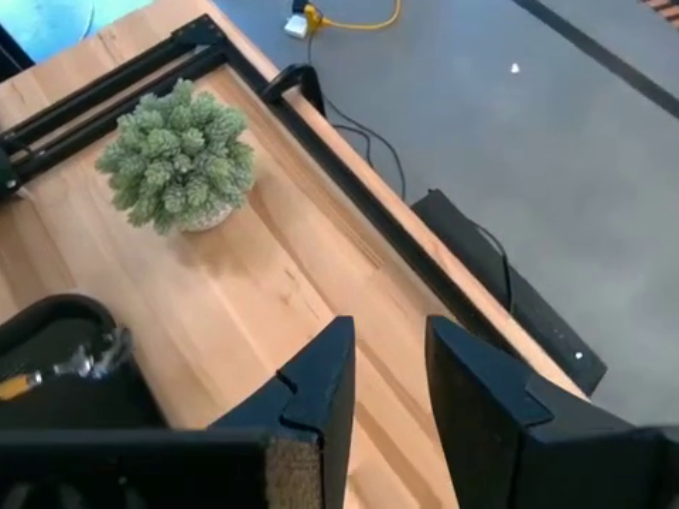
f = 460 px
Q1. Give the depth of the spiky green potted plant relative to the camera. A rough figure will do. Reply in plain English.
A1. From where the picture was taken, the spiky green potted plant is about 17 in away.

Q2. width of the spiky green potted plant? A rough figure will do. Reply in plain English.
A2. For the spiky green potted plant, the width is 5 in.

